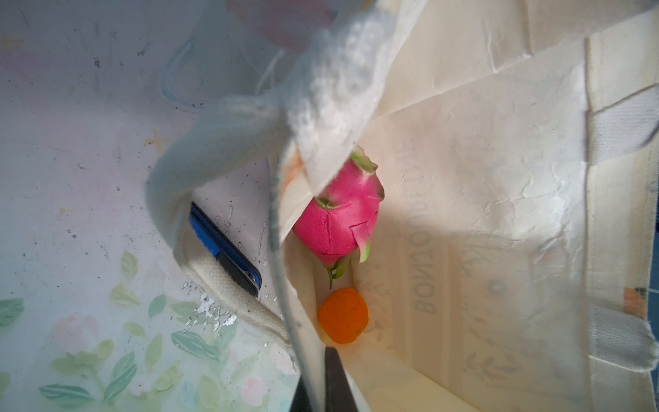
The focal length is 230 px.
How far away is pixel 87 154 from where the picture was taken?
23.9 cm

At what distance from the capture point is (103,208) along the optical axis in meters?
0.248

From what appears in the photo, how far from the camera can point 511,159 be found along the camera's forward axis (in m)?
0.181

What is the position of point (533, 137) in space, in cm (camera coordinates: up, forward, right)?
(5.6, 17.0, 15.6)

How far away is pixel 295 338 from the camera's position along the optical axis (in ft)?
0.203

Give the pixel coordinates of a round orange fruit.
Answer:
[343, 316]

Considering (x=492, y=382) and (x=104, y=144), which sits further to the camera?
(x=104, y=144)

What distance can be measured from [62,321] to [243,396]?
8.73 inches

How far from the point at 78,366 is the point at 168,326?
0.091 m

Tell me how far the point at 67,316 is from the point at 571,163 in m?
0.482

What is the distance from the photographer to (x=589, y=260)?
0.180 meters

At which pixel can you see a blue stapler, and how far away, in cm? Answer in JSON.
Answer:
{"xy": [224, 249], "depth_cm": 27.5}

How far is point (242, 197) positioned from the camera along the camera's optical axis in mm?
293

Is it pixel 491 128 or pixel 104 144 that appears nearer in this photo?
pixel 491 128

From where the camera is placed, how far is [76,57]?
230 mm

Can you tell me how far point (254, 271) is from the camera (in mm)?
298

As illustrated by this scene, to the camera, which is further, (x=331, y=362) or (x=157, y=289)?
(x=157, y=289)

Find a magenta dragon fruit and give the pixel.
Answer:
(339,217)

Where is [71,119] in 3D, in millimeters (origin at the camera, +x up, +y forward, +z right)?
(93, 233, -255)

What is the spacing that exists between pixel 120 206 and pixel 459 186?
1.156 feet
